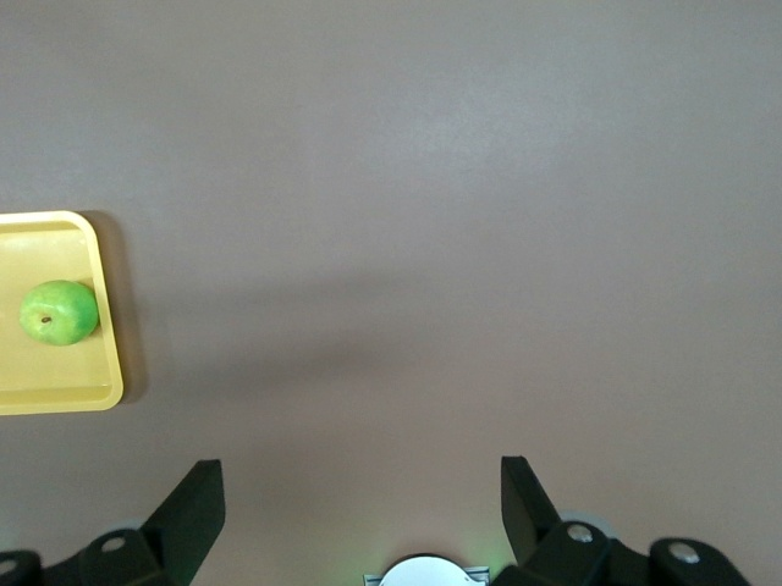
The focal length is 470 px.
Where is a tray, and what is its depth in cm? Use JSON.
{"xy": [49, 372], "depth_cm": 63.9}
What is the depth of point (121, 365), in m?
0.641
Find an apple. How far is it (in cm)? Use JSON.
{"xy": [56, 313], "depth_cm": 55.6}
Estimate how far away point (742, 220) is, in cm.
58.0
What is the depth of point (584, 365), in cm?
62.5
